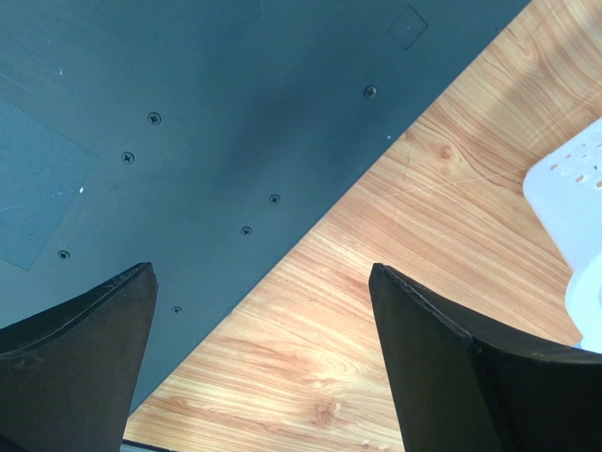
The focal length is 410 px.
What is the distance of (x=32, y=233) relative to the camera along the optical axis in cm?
19.3

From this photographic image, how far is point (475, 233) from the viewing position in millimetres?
305

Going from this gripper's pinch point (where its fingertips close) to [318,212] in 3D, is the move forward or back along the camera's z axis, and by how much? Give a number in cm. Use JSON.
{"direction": "forward", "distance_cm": 6.8}

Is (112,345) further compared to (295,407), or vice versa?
(295,407)

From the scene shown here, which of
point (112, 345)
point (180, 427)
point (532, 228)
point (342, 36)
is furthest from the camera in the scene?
point (180, 427)

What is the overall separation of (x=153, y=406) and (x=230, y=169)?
263mm

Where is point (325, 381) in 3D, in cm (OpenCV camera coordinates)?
(2.2, 14.1, 37.0)

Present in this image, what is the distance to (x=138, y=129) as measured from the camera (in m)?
0.17

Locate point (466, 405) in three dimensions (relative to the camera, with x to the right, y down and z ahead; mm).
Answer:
(32, 35, 82)

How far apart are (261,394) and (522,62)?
0.32 meters

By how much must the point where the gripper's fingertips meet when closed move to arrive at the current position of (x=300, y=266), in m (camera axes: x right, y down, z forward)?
(0.013, 0.012, 0.142)

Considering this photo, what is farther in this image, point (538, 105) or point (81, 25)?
point (538, 105)

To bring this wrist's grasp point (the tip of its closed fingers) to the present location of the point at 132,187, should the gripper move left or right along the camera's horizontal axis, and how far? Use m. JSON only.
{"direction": "left", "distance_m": 0.067}

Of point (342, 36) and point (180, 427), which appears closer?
point (342, 36)

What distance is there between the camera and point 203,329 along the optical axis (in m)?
0.25

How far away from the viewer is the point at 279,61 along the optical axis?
17.2cm

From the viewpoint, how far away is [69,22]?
148mm

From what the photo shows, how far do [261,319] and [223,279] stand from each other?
9.5 centimetres

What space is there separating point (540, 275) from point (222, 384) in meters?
0.28

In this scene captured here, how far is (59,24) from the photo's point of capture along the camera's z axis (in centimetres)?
14.8

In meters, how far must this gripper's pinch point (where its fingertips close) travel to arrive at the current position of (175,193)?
0.07

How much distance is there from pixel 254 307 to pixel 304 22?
0.20m

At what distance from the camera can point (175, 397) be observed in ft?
1.14

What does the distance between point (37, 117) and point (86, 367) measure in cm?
12.7

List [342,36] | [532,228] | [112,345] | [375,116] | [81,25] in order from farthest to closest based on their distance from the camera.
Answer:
[532,228], [375,116], [342,36], [81,25], [112,345]

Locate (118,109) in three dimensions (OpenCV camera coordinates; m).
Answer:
(-0.080, -0.051, 0.169)

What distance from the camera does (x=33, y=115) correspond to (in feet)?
0.54
